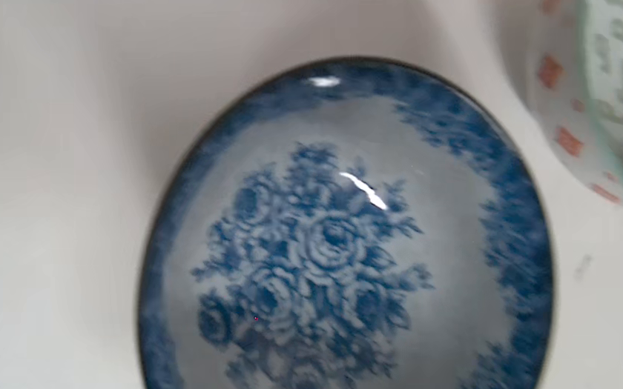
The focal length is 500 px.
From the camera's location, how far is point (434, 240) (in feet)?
0.580

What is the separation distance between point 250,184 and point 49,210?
0.212ft

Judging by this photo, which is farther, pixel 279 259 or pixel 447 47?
pixel 447 47

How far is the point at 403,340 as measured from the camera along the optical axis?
179mm

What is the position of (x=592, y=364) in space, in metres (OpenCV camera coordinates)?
(0.122, 0.070, 0.234)

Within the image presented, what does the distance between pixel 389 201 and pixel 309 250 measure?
0.105ft

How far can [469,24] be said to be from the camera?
21.0cm

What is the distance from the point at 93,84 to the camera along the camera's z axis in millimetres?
157

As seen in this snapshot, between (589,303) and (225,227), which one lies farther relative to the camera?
(589,303)

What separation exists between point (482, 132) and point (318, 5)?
77 mm

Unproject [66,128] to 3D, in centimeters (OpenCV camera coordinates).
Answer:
(-7.9, -2.0, 15.4)

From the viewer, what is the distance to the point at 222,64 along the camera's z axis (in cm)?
17.3

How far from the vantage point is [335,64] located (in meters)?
0.127

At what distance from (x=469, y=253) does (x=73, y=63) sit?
0.141 metres

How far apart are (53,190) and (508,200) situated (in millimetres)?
140

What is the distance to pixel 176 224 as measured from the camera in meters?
0.120

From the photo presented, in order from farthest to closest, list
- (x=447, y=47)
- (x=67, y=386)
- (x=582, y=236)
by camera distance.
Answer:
(x=582, y=236), (x=447, y=47), (x=67, y=386)

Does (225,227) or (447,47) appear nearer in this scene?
(225,227)

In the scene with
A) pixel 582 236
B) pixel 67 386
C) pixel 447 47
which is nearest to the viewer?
pixel 67 386

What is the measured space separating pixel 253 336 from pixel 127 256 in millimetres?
49

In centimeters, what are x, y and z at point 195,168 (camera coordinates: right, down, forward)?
(-2.8, -0.6, 11.5)

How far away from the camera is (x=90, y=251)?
157mm

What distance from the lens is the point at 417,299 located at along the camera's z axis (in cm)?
18.0
